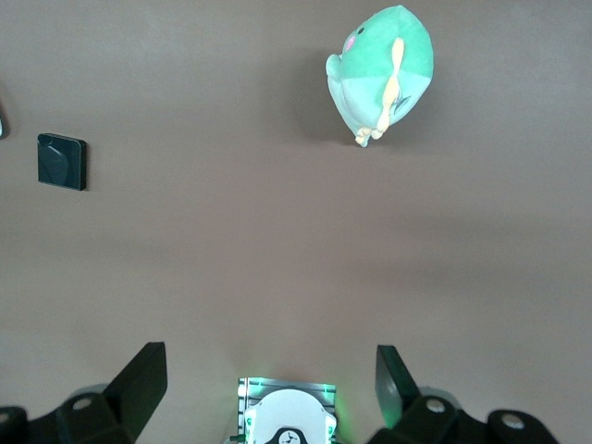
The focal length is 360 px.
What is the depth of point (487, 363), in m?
0.678
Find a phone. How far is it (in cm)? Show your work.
Position in the image: (62, 160)
Edges: (61, 136), (61, 186)
Size in pixels = 186 - 136 = 50 px
True size ≈ 8.3 cm
Distance = focal length · true size / size in pixels = 360 · 8.3 / 50 = 59.8 cm
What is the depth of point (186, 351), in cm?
70.1
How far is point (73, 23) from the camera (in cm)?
53.9
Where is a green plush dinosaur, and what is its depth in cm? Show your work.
Position in the image: (381, 71)
Edges: (347, 37), (412, 107)
Size in pixels = √((412 - 347)² + (107 - 37)²) = 96 px
True size ≈ 10.7 cm
Distance = focal length · true size / size in pixels = 360 · 10.7 / 96 = 40.1 cm
